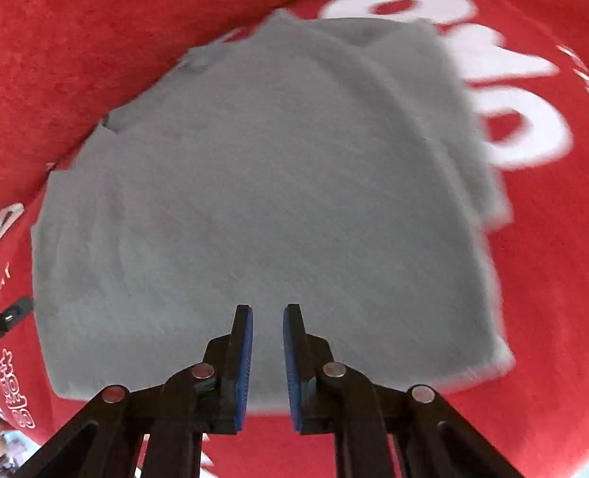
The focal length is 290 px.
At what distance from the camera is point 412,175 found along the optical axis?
0.504ft

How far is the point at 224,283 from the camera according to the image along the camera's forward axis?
176 millimetres

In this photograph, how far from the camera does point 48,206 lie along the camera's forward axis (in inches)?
10.20

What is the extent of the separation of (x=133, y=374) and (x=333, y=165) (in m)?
0.208

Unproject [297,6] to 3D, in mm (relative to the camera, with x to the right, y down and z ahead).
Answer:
(8, -210, 205)

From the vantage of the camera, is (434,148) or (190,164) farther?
(190,164)

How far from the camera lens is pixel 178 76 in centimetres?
22.9

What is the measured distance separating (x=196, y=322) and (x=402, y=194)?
14.7 centimetres

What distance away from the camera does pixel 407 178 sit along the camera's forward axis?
0.154 m

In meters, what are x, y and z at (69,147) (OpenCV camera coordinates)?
(-0.270, -0.112, 0.266)

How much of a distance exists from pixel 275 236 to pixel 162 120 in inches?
6.08

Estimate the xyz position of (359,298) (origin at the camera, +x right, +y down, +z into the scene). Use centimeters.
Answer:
(3.5, 3.1, 15.1)

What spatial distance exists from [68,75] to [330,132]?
23.2 cm

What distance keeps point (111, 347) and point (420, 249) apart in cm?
23.7

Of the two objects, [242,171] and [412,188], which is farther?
[242,171]

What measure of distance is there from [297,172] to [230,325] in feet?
0.332

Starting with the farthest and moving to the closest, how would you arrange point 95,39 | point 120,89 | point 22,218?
1. point 22,218
2. point 120,89
3. point 95,39

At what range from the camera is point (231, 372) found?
0.078m

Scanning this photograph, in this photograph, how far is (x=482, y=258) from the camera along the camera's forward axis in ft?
0.435

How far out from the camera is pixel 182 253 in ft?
0.621

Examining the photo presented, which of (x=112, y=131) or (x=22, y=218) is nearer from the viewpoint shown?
(x=112, y=131)

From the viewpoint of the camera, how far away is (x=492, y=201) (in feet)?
0.449

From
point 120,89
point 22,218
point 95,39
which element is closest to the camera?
point 95,39
